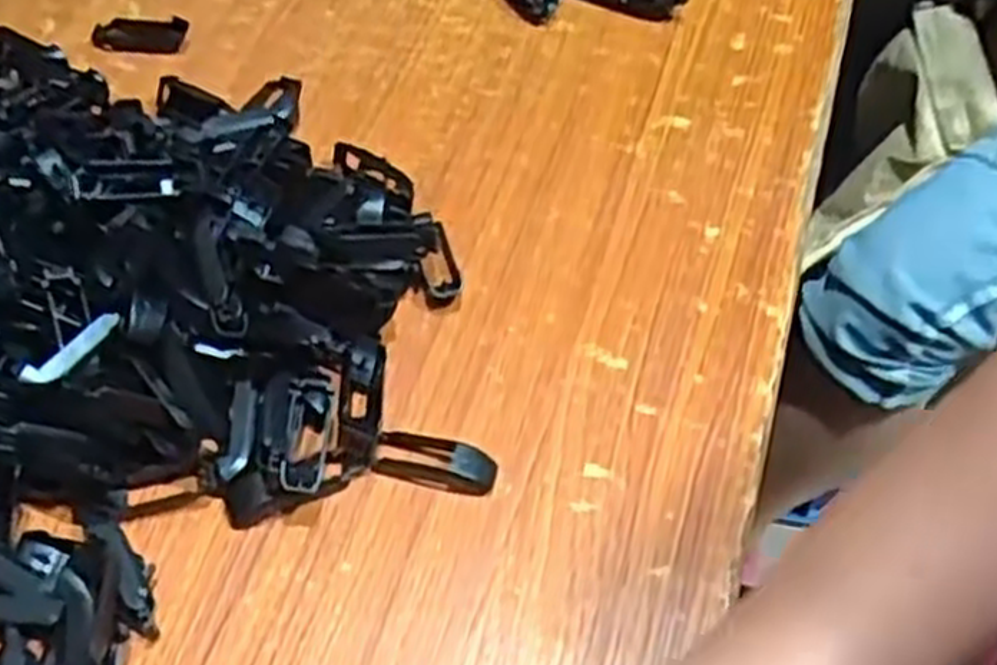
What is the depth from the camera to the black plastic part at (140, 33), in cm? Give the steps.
Opposite edges: (89, 37), (187, 35)
True size parallel to the image plane ≈ 5.6 cm
Size in pixels = √((187 - 89)² + (37 - 35)²) = 98 px
Focal length ≈ 1050 px
Depth = focal length × true size / size in pixels = 1050 × 5.6 / 98 = 60.0 cm
